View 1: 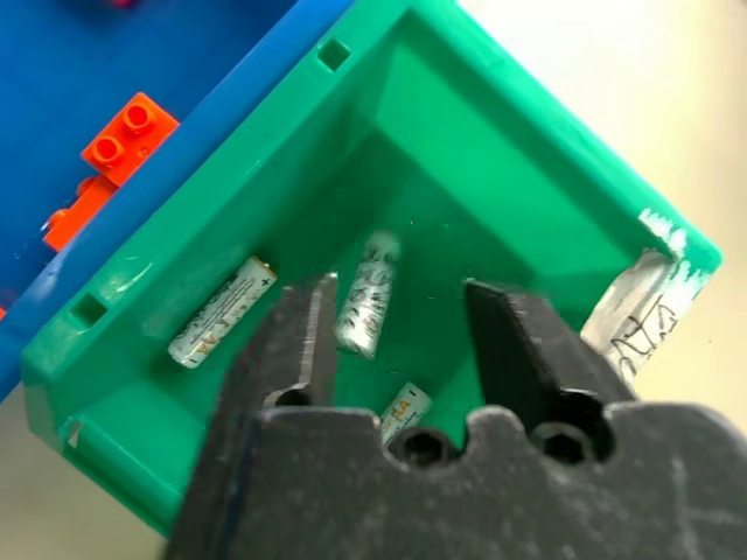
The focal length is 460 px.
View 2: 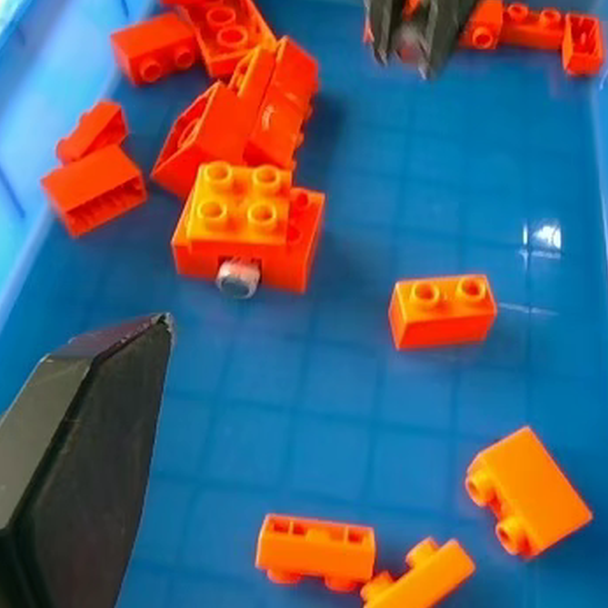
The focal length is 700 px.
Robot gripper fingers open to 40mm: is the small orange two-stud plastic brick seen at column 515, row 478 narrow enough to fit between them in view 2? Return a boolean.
True
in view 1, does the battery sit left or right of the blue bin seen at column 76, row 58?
Right
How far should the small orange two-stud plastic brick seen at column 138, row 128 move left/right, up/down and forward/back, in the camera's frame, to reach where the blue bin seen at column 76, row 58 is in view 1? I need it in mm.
42mm left, 40mm up, 31mm forward
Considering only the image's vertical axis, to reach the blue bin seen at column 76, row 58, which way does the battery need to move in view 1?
Up
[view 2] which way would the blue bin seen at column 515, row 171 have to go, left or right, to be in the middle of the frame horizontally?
Left
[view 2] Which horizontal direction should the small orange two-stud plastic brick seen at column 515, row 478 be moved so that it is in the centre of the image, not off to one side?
Left
